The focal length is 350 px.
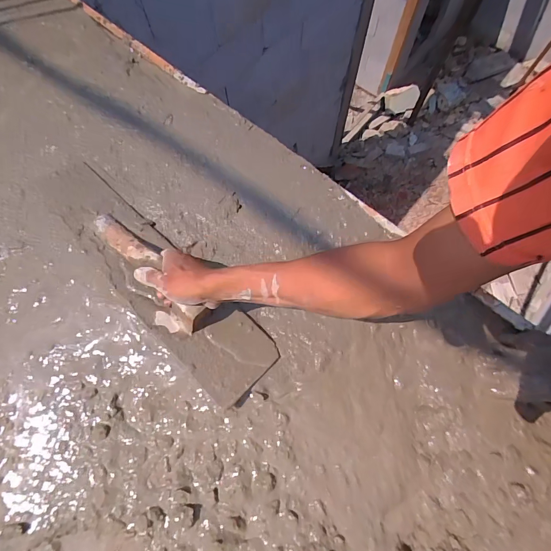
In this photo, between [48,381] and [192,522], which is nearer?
[192,522]

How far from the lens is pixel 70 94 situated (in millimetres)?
652

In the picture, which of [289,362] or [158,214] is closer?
[289,362]

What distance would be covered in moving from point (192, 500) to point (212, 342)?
20.8 cm

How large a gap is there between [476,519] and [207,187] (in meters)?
0.627

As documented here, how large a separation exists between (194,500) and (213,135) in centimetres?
57.2

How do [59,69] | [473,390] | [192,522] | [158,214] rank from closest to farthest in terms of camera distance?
[192,522] → [473,390] → [158,214] → [59,69]

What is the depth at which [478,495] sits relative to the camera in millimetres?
483

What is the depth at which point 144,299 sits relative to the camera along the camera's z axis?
20.63 inches

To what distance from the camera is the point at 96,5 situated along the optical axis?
47.01 inches

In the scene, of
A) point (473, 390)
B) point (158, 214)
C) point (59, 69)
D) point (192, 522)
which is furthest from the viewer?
point (59, 69)

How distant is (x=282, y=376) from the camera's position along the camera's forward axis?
20.24 inches

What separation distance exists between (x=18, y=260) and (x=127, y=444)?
343 mm

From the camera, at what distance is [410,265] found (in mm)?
344

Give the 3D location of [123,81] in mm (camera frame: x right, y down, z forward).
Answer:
(-293, -373, 680)

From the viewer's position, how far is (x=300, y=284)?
0.399 meters

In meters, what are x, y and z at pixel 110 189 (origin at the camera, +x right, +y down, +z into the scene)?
(-0.281, -0.145, 0.600)

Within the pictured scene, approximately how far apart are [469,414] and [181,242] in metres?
0.508

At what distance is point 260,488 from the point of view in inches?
18.71

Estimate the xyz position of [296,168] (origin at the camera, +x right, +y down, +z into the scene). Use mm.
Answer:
(36, -186, 613)

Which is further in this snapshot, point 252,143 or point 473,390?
point 252,143

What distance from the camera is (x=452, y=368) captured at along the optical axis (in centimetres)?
52.5

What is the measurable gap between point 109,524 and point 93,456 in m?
0.088
